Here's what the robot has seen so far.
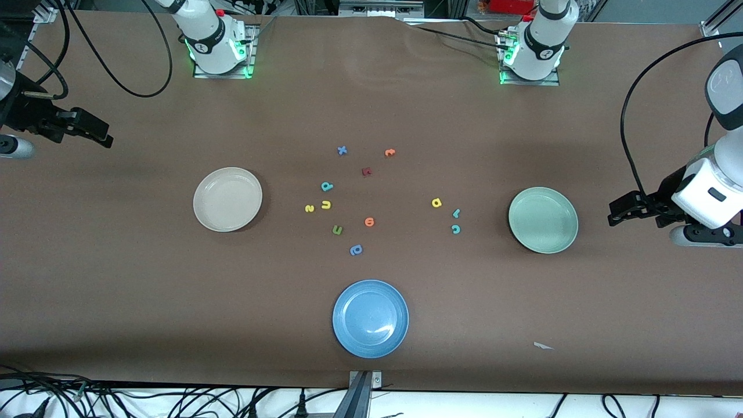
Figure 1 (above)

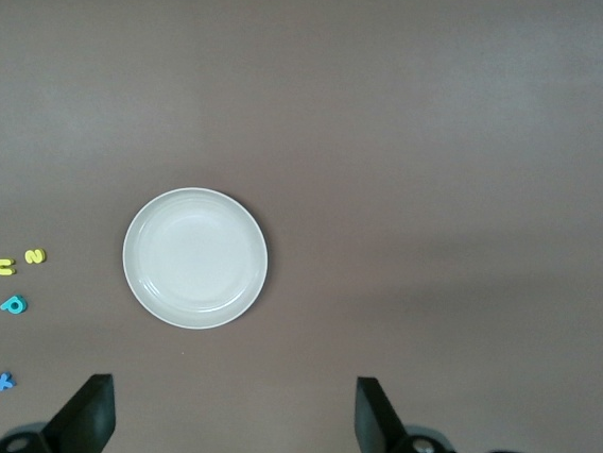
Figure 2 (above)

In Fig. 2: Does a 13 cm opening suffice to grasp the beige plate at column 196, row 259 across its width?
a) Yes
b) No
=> b)
